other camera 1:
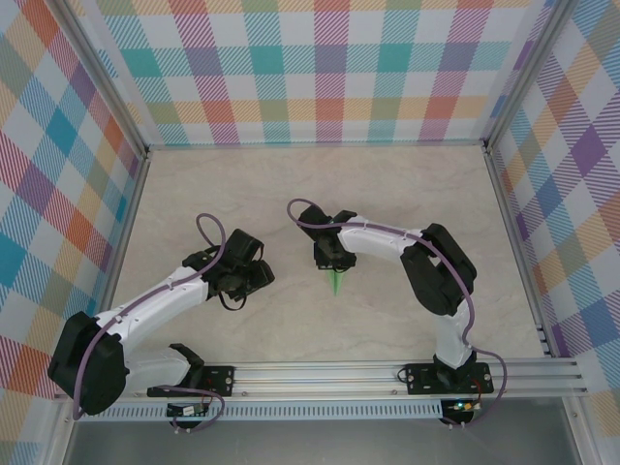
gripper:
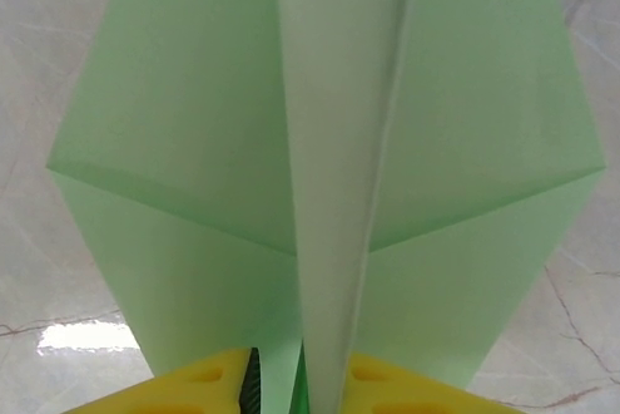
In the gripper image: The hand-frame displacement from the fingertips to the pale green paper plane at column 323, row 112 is 0.01 m right, 0.04 m up and 0.03 m forward.
